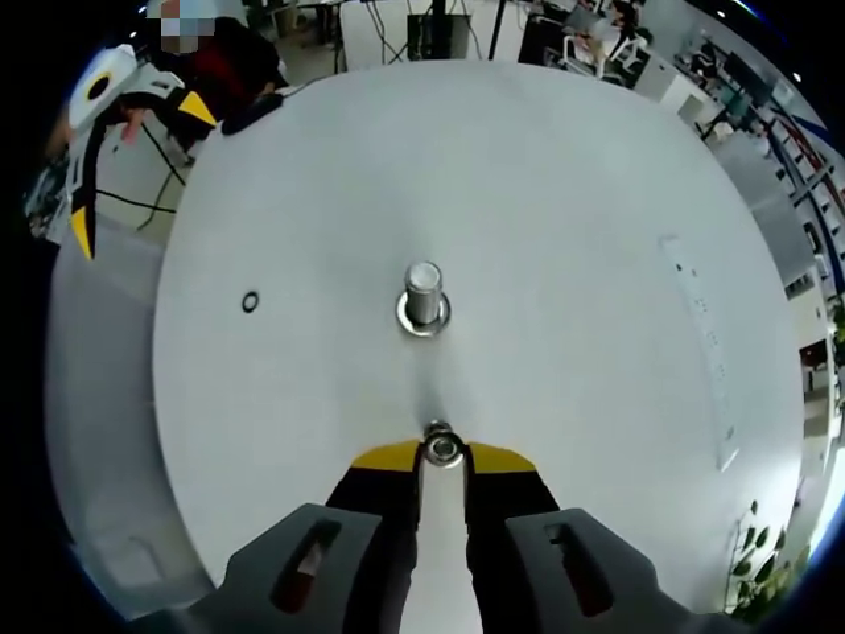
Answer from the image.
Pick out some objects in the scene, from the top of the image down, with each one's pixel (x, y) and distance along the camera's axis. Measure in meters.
silver metal cylinder: [423, 279], 0.135 m
small black ring: [250, 301], 0.199 m
silver metal ring: [427, 330], 0.180 m

